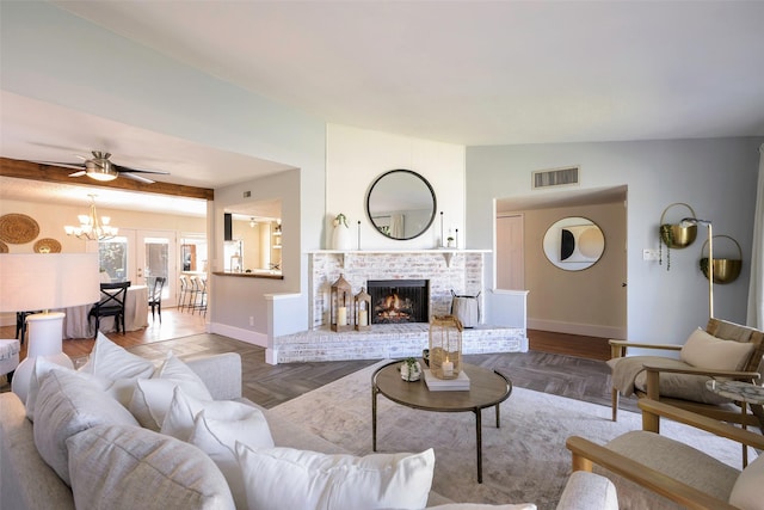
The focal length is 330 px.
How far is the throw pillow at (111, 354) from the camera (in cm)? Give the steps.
Edges: (94, 342), (153, 373)
True size ≈ 29.1 cm
Size in pixels = √((153 - 94)² + (373 - 342)²) = 67 px
Distance from the camera = focal length × true size / size in pixels = 330 × 29.1 / 67 = 143.3 cm
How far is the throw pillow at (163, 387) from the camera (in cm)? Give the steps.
Edges: (137, 420), (196, 373)
True size ≈ 25.8 cm
Size in pixels = √((196 - 137)² + (420 - 373)²) = 75 px
Distance from the camera = focal length × true size / size in pixels = 330 × 25.8 / 75 = 113.5 cm
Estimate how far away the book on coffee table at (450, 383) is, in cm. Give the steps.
Edges: (424, 380), (470, 380)
True size ≈ 28.2 cm
Size in pixels = 470 - 424 = 46 px
Distance from the camera = focal length × true size / size in pixels = 330 × 28.2 / 46 = 202.3 cm
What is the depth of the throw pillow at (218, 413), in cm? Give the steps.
Edges: (165, 415), (273, 442)
True size ≈ 34.9 cm
Size in pixels = √((273 - 165)² + (442 - 415)²) = 111 px
Distance from the camera = focal length × true size / size in pixels = 330 × 34.9 / 111 = 103.8 cm
